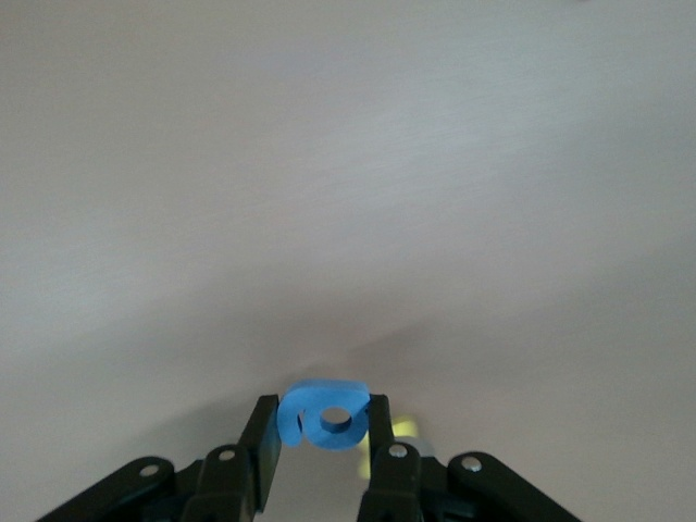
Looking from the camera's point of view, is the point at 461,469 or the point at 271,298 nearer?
the point at 461,469

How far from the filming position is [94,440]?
0.662ft

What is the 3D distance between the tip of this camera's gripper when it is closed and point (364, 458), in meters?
0.05

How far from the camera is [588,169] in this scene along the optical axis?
0.19 m

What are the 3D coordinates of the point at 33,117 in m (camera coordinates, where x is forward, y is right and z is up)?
(0.192, -0.147, 0.067)

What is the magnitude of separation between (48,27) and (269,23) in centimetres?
10.1

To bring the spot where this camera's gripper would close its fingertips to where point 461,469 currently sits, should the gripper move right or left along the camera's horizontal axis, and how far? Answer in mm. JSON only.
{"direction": "right", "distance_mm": 39}

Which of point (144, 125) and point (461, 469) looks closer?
point (461, 469)

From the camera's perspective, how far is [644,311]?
19.2cm

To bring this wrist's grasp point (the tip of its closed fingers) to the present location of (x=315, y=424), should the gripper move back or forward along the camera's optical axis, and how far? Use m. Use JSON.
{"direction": "back", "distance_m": 0.020}

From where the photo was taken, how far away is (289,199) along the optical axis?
192mm

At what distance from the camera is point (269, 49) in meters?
0.19

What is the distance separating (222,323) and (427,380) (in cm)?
10.0

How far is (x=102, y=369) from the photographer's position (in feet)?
0.65

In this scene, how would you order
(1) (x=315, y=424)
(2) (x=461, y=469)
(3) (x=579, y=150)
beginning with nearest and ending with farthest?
(2) (x=461, y=469) → (1) (x=315, y=424) → (3) (x=579, y=150)

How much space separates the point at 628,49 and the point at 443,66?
0.08 meters

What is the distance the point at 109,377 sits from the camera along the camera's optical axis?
0.655ft

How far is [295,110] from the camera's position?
0.19m

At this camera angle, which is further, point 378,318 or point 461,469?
point 378,318

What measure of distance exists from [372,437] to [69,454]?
0.17 meters

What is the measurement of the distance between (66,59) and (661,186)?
276 millimetres

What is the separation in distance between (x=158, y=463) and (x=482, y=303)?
0.469 feet

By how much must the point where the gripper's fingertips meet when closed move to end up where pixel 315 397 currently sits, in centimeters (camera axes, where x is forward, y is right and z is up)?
(-2.2, -0.1, 1.4)

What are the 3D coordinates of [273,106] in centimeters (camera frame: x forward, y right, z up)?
(19.0, -3.5, 7.1)

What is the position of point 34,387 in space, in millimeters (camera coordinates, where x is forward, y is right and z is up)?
(201, -152, -60)

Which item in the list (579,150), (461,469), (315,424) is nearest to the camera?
(461,469)

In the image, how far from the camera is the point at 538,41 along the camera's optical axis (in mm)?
185
